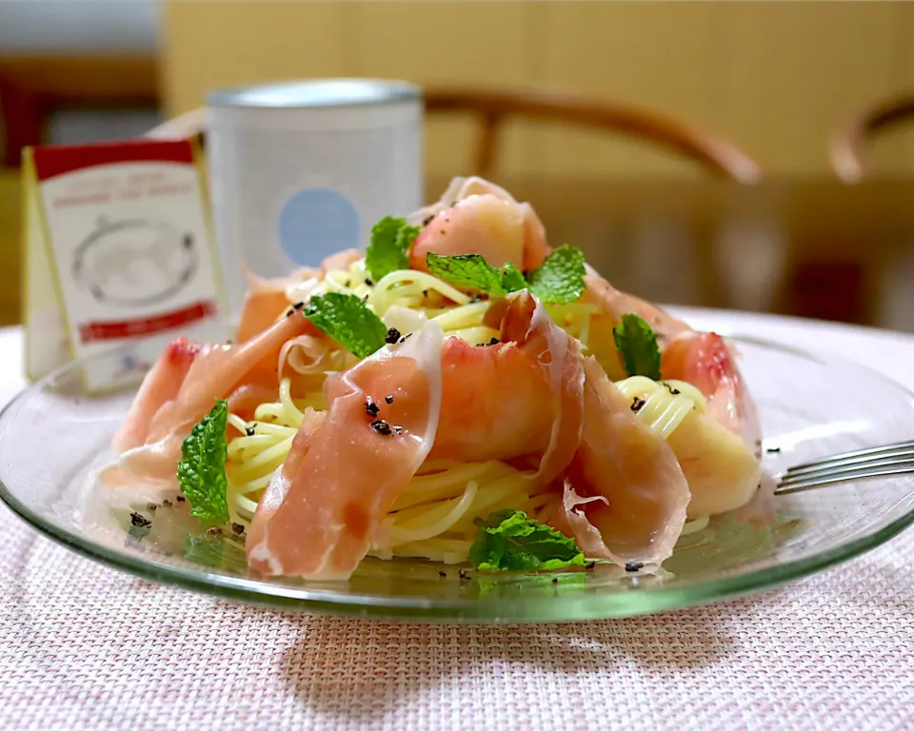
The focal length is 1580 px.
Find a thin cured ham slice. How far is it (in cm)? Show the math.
Location: (351, 464)
Endpoints: (279, 574), (439, 326)
Size in pixels = sqrt((439 - 279)**2 + (574 - 326)**2) = 295 px
Physical size ~ 8.1 cm
Distance from the camera = focal length * physical size / size in pixels = 1580 * 8.1 / 295 = 43.4 cm
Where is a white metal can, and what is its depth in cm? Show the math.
Location: (307, 170)
Endpoints: (214, 227), (422, 100)
Size in pixels = sqrt((422 - 214)**2 + (227 - 100)**2) = 244 px
Physical size ~ 10.2 cm
Distance from the camera = focal length * physical size / size in pixels = 1580 * 10.2 / 244 = 66.0 cm
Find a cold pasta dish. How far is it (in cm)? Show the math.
Location: (448, 411)
Endpoints: (125, 421), (748, 406)
Size in pixels = sqrt((748 - 125)**2 + (421 - 406)**2) = 623 px
Physical size ~ 18.2 cm
Distance from the camera = focal length * physical size / size in pixels = 1580 * 18.2 / 623 = 46.2 cm
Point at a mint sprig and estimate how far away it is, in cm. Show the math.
Location: (511, 280)
Endpoints: (429, 270), (582, 278)
Size in pixels = sqrt((582 - 429)**2 + (278 - 270)**2) = 153 px
Physical size ~ 4.6 cm
Distance from the camera = focal length * physical size / size in pixels = 1580 * 4.6 / 153 = 47.5 cm
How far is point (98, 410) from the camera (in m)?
0.522
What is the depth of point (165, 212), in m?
0.633
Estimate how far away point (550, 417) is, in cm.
45.4
